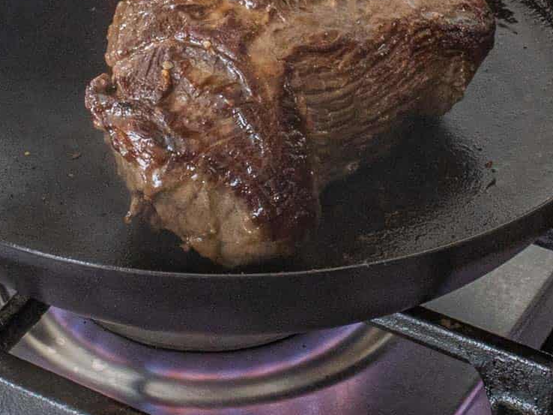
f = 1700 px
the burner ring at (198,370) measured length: 11.0 centimeters.
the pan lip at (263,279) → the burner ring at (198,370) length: 8.5 centimeters.
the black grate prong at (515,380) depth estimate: 47.2 centimeters.
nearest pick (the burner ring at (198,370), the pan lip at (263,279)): The pan lip.
